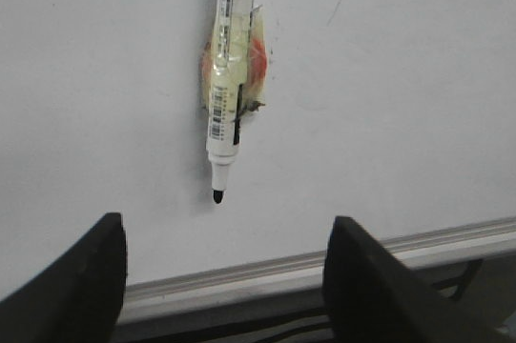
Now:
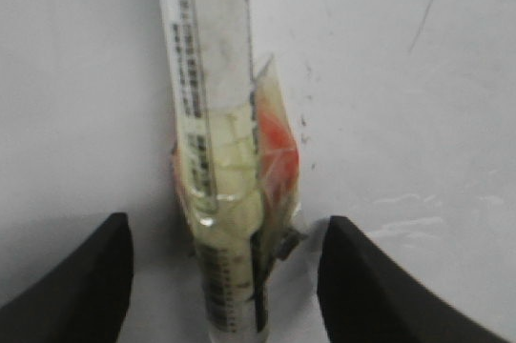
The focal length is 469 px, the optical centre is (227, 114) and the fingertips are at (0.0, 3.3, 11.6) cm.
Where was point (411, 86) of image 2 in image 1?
[328, 42]
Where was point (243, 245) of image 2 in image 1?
[235, 88]
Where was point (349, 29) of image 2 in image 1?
[300, 5]
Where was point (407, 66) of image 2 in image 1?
[326, 31]
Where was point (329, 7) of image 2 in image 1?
out of view
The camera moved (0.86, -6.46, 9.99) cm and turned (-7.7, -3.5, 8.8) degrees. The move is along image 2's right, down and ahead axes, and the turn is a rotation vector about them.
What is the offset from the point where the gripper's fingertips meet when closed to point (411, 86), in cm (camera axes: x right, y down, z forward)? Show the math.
Match in image 1: (328, 42)
Lens distortion: small
With the camera's turn undone = (328, 42) rotated by (7.7, 3.5, -8.8) degrees = (344, -43)
Parallax in y = -43 - 86 = -129 px
Pixels from centre = -43 - 114 = -157 px
Depth = (focal length × move down - pixels from centre × move ahead) / parallax = (469 × (-6.46) - (-157) × 9.99) / (-129) = (-3029.74 - (-1568.43)) / (-129) = -1461.31 / (-129) = 11.3 cm
Right of the camera = (x - centre x) × depth / focal length = (411 - 227) × 11.3 / 469 = 4.4 cm
Down from the camera = (y - centre y) × depth / focal length = (86 - 114) × 11.3 / 469 = -0.7 cm
Offset = (right, down, depth) - fingertips = (4.4, -0.7, 11.3) - (0.0, 3.3, 11.6) = (4.4, -4.0, -0.3) cm
Between the fingers? no
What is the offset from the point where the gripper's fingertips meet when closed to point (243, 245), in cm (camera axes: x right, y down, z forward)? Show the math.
Match in image 1: (235, 88)
Lens distortion: small
With the camera's turn undone = (235, 88) rotated by (7.7, 3.5, -8.8) degrees = (255, 21)
Parallax in y = 21 - 245 = -224 px
Pixels from centre = 21 - 114 = -93 px
Depth = (focal length × move down - pixels from centre × move ahead) / parallax = (469 × (-6.46) - (-93) × 9.99) / (-224) = (-3029.74 - (-929.07)) / (-224) = -2100.67 / (-224) = 9.4 cm
Right of the camera = (x - centre x) × depth / focal length = (243 - 227) × 9.4 / 469 = 0.3 cm
Down from the camera = (y - centre y) × depth / focal length = (245 - 114) × 9.4 / 469 = 2.6 cm
Offset = (right, down, depth) - fingertips = (0.3, 2.6, 9.4) - (0.0, 3.3, 11.6) = (0.3, -0.7, -2.2) cm
Between the fingers? maybe
